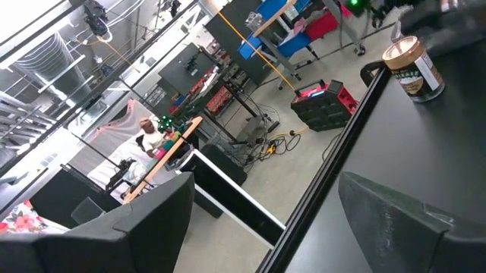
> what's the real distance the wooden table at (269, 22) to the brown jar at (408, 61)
A string stretched from the wooden table at (269, 22) to the brown jar at (408, 61) would measure 119.9 in.
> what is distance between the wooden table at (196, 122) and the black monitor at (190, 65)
As the crow flies, the wooden table at (196, 122) to the black monitor at (190, 65) is 32.4 in.
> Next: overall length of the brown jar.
At full length, the brown jar measures close to 4.7 in.
